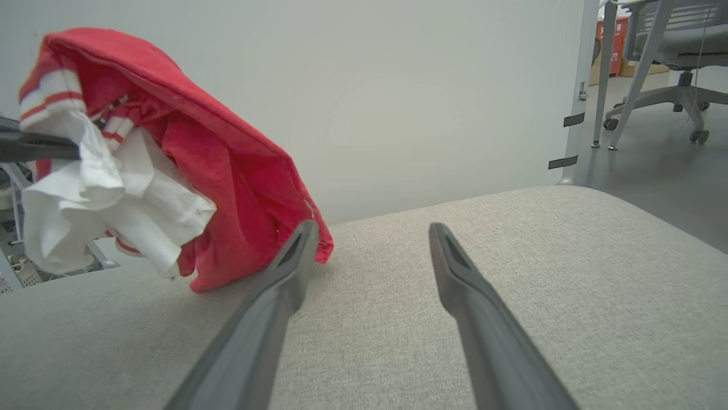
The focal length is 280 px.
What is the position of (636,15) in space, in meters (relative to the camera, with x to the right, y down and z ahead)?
(1.256, -0.876, 1.197)

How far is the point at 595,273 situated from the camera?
9.61 inches

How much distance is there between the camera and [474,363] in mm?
67

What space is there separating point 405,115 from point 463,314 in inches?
20.85

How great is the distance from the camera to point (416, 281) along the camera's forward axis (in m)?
0.273

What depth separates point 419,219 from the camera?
15.28 inches

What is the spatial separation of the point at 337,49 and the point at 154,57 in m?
0.404

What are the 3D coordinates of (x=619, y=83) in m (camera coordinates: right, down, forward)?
(1.978, -0.940, 2.061)

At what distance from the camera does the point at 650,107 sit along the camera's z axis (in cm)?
165.8

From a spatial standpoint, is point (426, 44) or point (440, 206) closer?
point (440, 206)

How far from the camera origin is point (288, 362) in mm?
219

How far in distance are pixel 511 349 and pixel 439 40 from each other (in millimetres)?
556

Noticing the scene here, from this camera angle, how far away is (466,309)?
7.5 centimetres

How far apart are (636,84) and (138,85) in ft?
5.593

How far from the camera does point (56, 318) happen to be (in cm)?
33.0

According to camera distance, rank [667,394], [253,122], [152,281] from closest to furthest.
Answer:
[667,394], [152,281], [253,122]

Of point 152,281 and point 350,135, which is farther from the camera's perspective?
point 350,135
